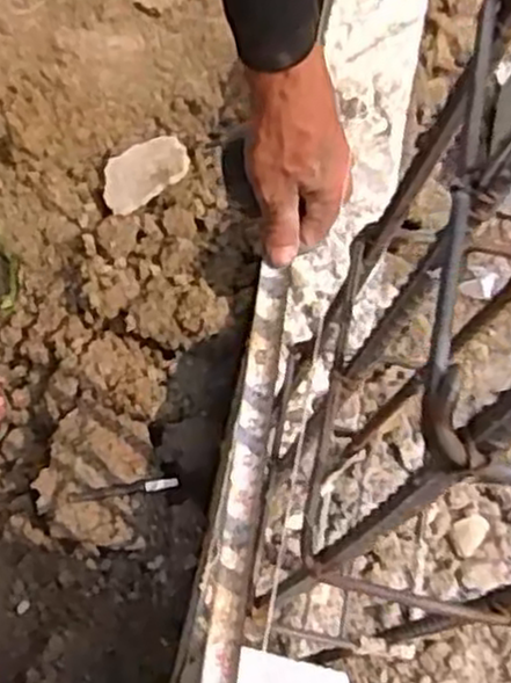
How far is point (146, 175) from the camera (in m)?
1.179
